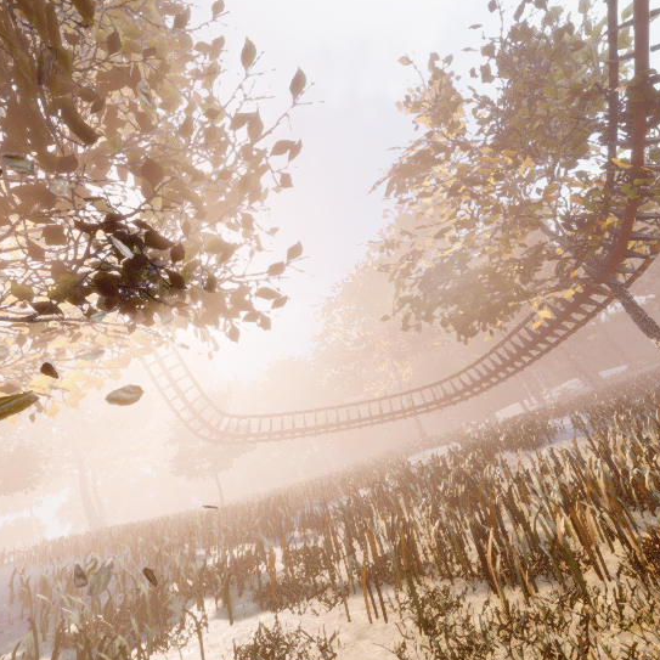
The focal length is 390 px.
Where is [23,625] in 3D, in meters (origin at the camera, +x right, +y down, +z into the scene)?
(-8.57, 8.22, 10.92)

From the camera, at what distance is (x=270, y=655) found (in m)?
6.12

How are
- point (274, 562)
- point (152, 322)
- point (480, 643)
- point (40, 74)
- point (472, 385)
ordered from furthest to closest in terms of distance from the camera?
point (472, 385), point (274, 562), point (152, 322), point (480, 643), point (40, 74)

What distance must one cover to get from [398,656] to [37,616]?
1180cm

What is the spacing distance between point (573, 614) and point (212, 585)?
8514mm

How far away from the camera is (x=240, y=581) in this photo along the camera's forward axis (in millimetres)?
10049

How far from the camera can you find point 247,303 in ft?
26.2

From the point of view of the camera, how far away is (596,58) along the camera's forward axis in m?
16.9

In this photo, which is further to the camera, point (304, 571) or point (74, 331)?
point (304, 571)

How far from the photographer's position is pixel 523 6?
15.4 metres

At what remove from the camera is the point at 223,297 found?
26.5 ft

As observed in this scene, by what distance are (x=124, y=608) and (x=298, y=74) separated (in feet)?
43.4

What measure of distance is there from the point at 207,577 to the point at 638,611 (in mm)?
10473

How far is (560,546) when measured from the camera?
5.67 m

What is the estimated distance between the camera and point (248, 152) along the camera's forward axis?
6.91 metres

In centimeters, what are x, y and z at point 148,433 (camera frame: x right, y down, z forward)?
(-2387, 1348, 5108)

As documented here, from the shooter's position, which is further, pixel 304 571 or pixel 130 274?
pixel 304 571

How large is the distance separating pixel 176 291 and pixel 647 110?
599 inches

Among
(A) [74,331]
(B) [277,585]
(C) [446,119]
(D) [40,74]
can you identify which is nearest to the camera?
(D) [40,74]

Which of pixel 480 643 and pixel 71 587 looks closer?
pixel 480 643

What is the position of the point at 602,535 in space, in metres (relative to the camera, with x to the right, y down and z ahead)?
(5.14, 3.87, 7.52)

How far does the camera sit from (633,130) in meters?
12.7

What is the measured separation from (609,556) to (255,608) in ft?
23.9
